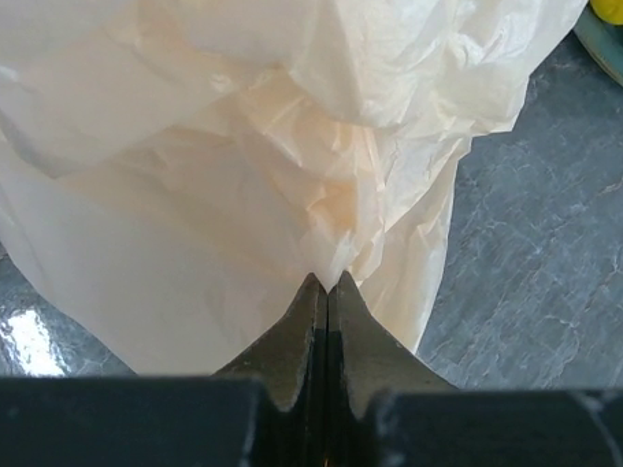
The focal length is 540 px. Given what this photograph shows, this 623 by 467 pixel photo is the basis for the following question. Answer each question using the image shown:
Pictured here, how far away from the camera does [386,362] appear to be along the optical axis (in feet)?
0.287

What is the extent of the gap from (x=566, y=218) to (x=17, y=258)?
0.985ft

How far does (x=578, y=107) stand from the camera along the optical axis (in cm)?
33.6

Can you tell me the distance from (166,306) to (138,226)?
0.117 feet

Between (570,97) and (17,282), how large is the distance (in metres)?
0.326

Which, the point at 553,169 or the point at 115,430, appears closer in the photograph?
the point at 115,430

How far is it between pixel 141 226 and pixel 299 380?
156 mm

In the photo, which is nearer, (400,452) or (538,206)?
(400,452)

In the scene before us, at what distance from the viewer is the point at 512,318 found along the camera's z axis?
0.312 m

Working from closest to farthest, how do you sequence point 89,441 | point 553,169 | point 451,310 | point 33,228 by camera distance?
1. point 89,441
2. point 33,228
3. point 451,310
4. point 553,169

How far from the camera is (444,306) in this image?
0.296 meters

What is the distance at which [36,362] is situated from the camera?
231 mm

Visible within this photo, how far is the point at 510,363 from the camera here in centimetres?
31.0

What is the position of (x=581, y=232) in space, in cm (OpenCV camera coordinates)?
(17.1, -0.1, 33.2)

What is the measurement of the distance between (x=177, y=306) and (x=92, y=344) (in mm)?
44

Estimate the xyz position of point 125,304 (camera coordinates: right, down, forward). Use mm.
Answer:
(-79, 30, 232)

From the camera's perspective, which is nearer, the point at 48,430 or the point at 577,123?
the point at 48,430

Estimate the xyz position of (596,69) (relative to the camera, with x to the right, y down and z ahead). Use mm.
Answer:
(189, -109, 343)

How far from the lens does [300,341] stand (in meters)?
0.097

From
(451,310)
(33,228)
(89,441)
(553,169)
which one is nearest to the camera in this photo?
(89,441)

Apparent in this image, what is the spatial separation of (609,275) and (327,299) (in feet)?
0.939

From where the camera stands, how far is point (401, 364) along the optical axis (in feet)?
0.283

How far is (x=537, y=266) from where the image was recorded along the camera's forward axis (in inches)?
12.58
